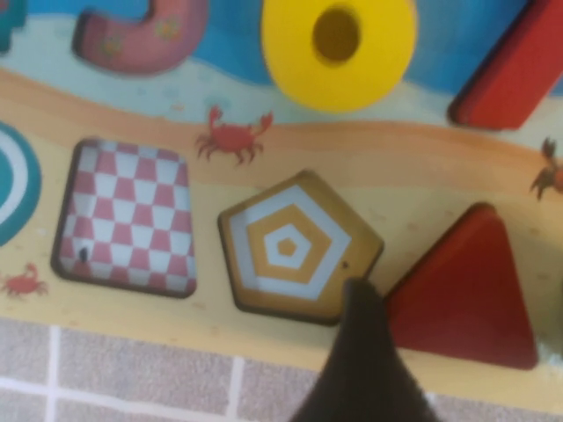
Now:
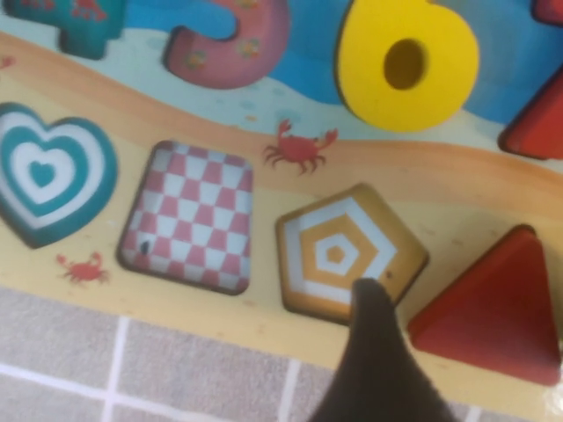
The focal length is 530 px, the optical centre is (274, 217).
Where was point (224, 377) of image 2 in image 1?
[168, 364]
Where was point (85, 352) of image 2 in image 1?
[20, 347]
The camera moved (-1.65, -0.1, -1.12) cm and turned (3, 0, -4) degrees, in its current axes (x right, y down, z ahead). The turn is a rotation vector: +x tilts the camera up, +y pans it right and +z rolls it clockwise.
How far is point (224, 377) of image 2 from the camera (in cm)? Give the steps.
Same point in image 1: (168, 364)
Lens distortion: small
Without the rotation = (168, 364) rotated by (-3, 0, 4) degrees = (155, 386)
Disparity in x = 155 - 224 = -69 px
Pixels from centre = 155 - 274 = -119 px
Depth = (focal length · move right - pixels from centre · move ahead) / disparity = (530 · (-1.65) - (-119) · (-1.12)) / (-69) = (-874.5 - 133.28) / (-69) = -1007.78 / (-69) = 14.6 cm
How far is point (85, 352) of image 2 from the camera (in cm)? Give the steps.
Same point in image 1: (20, 347)
Lens distortion: small
Without the rotation = (20, 347) rotated by (-3, 0, 4) degrees = (7, 358)
Disparity in x = 7 - 85 = -78 px
Pixels from centre = 7 - 274 = -267 px
Depth = (focal length · move right - pixels from centre · move ahead) / disparity = (530 · (-1.65) - (-267) · (-1.12)) / (-78) = (-874.5 - 299.04) / (-78) = -1173.54 / (-78) = 15.0 cm
